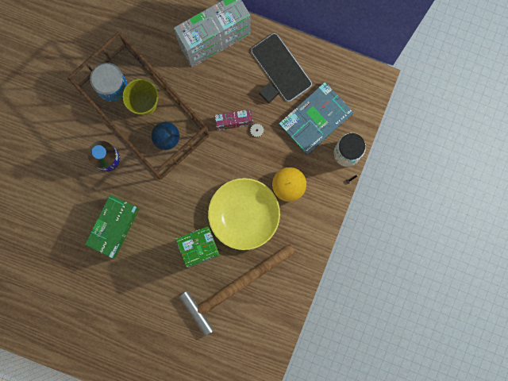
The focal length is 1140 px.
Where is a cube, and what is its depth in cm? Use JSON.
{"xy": [268, 93], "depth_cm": 266.5}
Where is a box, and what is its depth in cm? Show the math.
Pixel: (198, 247)
Endpoints: (181, 253), (213, 241)
Size in pixels = √((213 - 181)² + (253 - 241)²) = 34 px
Physical size ≈ 7.8 cm
Distance = focal length · physical size / size in pixels = 1140 · 7.8 / 34 = 261.5 cm
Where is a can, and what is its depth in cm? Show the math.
Pixel: (108, 82)
Endpoints: (97, 91), (121, 72)
Size in pixels = √((121 - 97)² + (91 - 72)²) = 31 px
Physical size ≈ 7.0 cm
Distance = focal length · physical size / size in pixels = 1140 · 7.0 / 31 = 257.4 cm
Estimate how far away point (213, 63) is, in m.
2.704
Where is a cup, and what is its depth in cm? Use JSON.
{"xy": [140, 97], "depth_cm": 269.4}
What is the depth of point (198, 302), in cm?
265.9
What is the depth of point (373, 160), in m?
3.373
